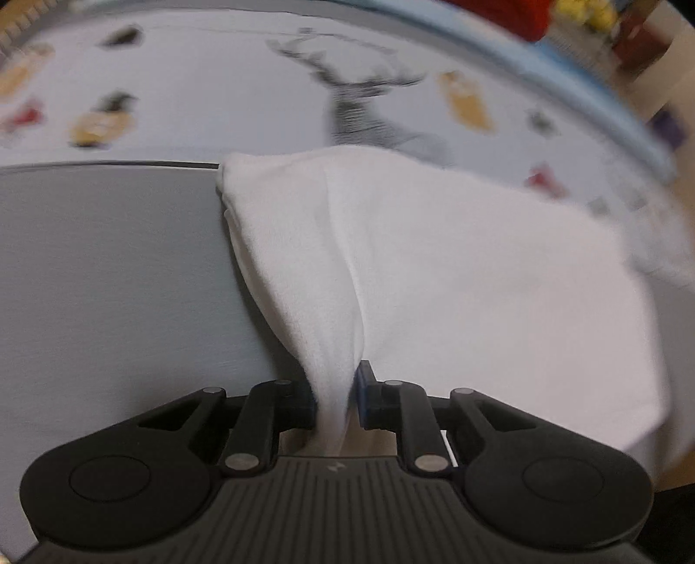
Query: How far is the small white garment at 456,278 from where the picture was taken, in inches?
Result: It's 8.3 inches away.
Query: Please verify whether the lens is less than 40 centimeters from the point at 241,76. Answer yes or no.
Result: Yes
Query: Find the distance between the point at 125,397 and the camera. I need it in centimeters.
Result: About 15.1 centimeters from the camera.
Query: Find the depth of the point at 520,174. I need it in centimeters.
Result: Roughly 30.9 centimeters from the viewpoint.
